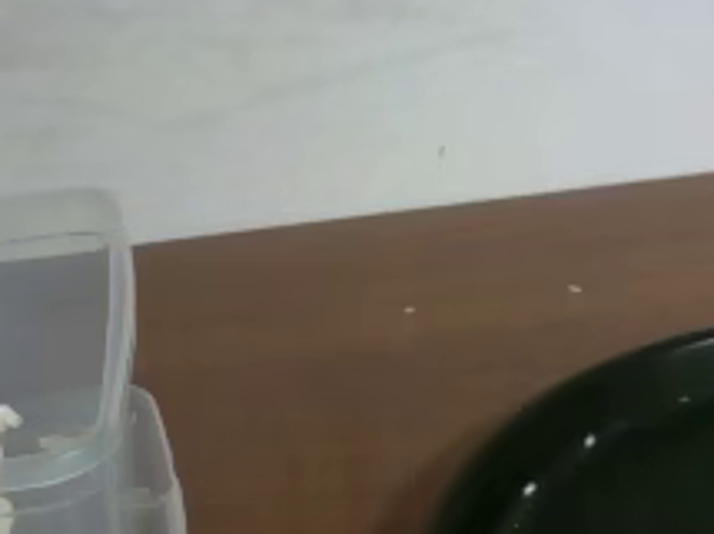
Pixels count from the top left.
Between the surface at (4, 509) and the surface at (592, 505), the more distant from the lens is the surface at (592, 505).
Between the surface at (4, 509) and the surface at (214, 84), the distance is 38.0 centimeters.
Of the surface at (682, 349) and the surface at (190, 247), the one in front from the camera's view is the surface at (682, 349).
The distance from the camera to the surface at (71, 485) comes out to 24.7 centimeters.
